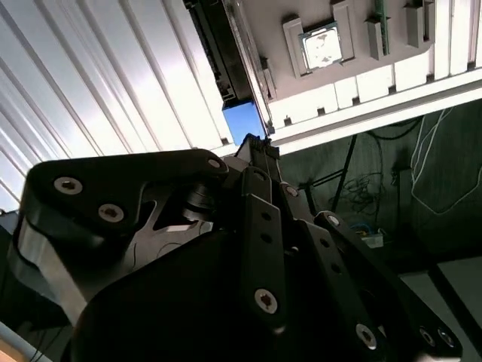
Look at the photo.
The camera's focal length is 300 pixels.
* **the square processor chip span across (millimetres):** 35
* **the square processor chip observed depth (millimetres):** 287
